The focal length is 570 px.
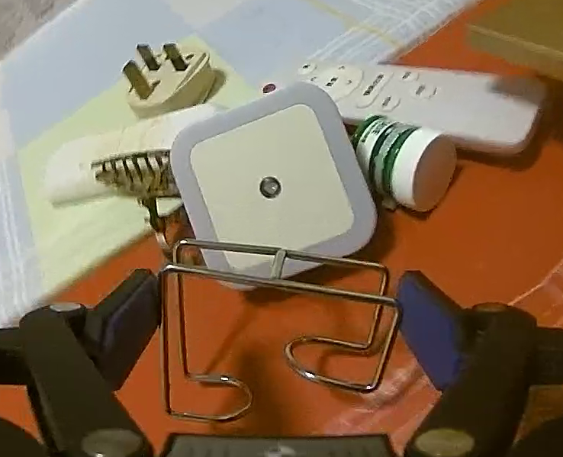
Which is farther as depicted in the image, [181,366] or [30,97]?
[30,97]

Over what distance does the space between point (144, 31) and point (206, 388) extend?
0.962 ft

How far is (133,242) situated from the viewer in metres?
0.268

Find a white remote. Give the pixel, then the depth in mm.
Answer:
[416, 101], 238 mm

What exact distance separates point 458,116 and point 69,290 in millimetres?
194

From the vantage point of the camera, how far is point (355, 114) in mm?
248

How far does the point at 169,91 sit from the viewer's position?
0.995 feet

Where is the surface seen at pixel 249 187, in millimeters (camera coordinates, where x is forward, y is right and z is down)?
(208, -12, -15)

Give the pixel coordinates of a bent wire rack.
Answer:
(278, 279)

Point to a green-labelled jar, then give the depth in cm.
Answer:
(409,158), 20.7 cm

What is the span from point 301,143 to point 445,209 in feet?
0.211

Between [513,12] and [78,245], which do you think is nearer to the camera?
[513,12]

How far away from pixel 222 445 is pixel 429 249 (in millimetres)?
161

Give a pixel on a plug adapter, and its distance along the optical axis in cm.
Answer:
(172, 78), 31.1 cm

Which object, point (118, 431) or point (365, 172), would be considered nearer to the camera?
point (118, 431)

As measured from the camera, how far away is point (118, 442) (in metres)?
0.065

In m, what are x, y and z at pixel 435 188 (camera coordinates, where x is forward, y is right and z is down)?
(0.218, 0.060, -0.015)

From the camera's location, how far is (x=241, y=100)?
1.011 ft

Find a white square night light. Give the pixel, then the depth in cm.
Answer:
(275,185), 20.7 cm

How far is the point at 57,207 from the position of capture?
11.98 inches

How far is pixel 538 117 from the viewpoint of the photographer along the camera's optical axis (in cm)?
20.9

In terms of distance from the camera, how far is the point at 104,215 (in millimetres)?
288

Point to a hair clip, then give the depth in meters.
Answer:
(134, 173), 0.277 meters
